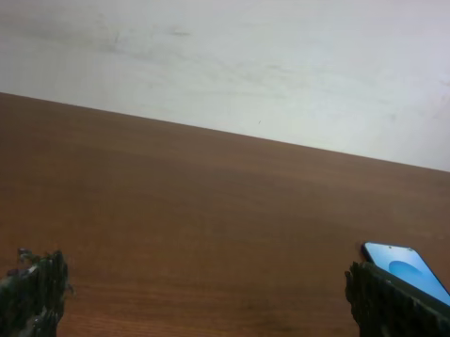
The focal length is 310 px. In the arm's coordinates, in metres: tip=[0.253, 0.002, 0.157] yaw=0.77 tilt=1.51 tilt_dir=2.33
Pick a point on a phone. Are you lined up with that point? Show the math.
Phone: pixel (397, 260)
Spot straight below the gripper: below the picture
Offset right in the picture ≈ 0.265 m
Offset up in the picture ≈ 0.206 m
Picture right, in the arm's axes = (cos(yaw), sin(yaw)) = (cos(0.77), sin(0.77)) = (0.718, 0.696)
Picture up, in the arm's axes = (-sin(yaw), cos(yaw)) = (-0.696, 0.718)
Move = offset right × picture right + offset up × picture up = 0.265 × (0.718, 0.696) + 0.206 × (-0.696, 0.718) = (0.047, 0.332) m
Target = tip + move = (0.253, 0.002) + (0.047, 0.332) = (0.300, 0.334) m
Distance to move = √(0.047² + 0.332²) = 0.335 m
Lined up (within 0.02 m)? 0.335 ≥ 0.02, so no
